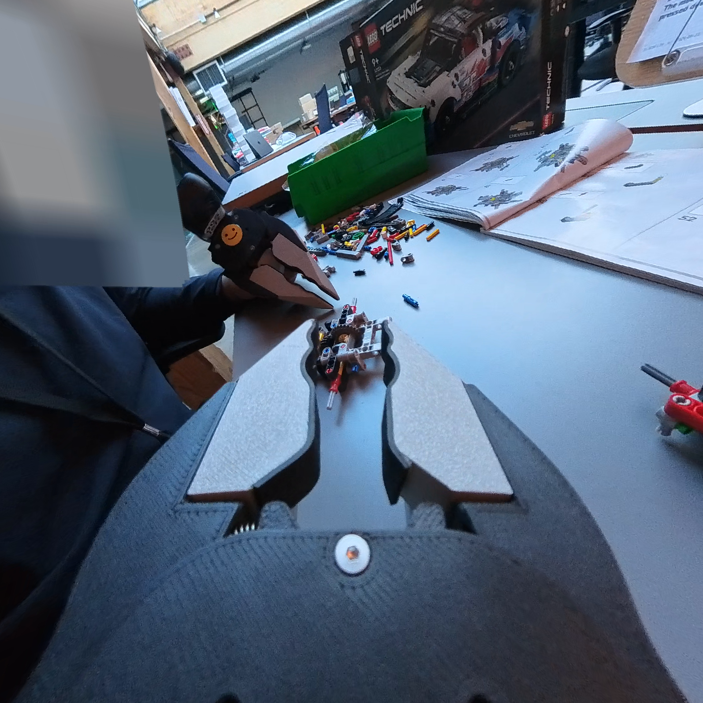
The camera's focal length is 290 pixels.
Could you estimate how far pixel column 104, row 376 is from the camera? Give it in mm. About 269 mm.
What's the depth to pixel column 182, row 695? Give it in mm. About 36 mm.
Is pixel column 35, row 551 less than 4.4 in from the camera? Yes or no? No.
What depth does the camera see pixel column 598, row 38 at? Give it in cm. About 207.0 cm.
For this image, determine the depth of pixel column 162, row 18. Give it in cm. About 478.0 cm.
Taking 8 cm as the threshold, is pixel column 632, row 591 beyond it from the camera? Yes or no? Yes.
